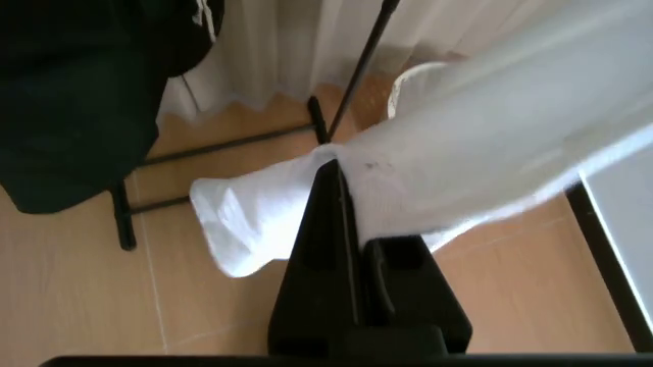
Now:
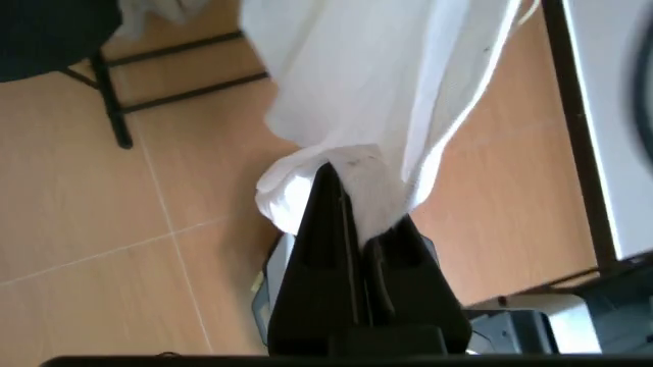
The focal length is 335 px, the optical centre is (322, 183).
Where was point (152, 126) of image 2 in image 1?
[158, 228]
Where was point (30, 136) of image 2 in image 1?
[31, 238]
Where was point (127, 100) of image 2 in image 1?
[136, 201]
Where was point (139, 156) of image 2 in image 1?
[141, 257]
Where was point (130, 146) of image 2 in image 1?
[133, 247]
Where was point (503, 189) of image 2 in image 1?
[524, 290]
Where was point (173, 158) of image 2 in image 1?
[177, 261]
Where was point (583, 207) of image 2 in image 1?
[614, 310]
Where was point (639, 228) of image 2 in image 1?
out of view
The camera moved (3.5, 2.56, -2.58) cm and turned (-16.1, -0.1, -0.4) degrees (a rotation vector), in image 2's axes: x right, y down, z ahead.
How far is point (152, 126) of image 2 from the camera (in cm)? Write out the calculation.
Match in image 1: (158, 228)
Lens distortion: small
With the camera's turn undone = (158, 228) rotated by (16.1, 0.1, 0.4) degrees = (158, 132)
Parallax in x = 158 - 152 = 6 px, too small to triangulate
Depth by eye ≈ 119.1 cm
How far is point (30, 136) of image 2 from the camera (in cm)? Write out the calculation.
Match in image 1: (31, 238)
Lens distortion: small
With the camera's turn undone = (31, 238) rotated by (16.1, 0.1, 0.4) degrees = (34, 141)
Parallax in y = 141 - 136 = 5 px, too small to triangulate
Depth by eye ≈ 113.3 cm
